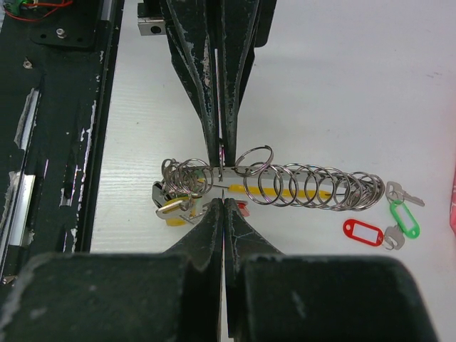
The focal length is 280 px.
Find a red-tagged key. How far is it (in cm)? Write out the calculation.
Position in the image: (358, 231)
Endpoints: (343, 225), (382, 239)
Size in pixels = √((382 − 343)² + (239 − 225)²) = 41 px
Real size ≈ 4.8 cm
Distance from the camera = focal length × real size / size in pixels = 280 × 4.8 / 41 = 32.8 cm
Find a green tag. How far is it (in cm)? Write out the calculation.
Position in the image: (401, 213)
Endpoints: (393, 201), (416, 237)
Size in pixels = √((416 − 393)² + (237 − 201)²) = 43 px
Real size ≈ 4.9 cm
Distance from the camera = focal length × real size / size in pixels = 280 × 4.9 / 43 = 31.9 cm
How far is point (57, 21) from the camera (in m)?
0.324
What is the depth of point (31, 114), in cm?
29.3
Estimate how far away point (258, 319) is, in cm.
3.1
